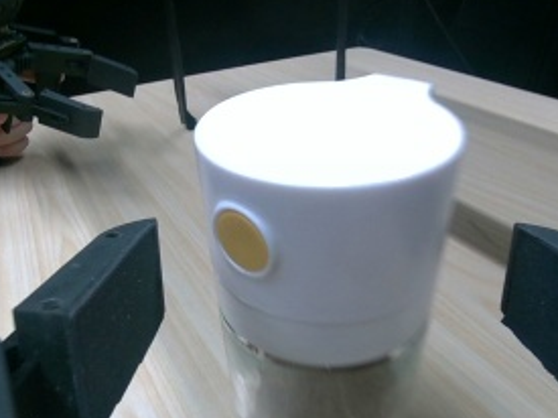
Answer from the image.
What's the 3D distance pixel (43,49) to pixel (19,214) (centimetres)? 17 cm
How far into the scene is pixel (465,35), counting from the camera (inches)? 40 in
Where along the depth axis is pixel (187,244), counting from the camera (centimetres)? 29 cm
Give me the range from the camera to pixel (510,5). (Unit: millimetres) 953 mm
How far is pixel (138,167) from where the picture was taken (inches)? 15 in
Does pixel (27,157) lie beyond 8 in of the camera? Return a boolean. true
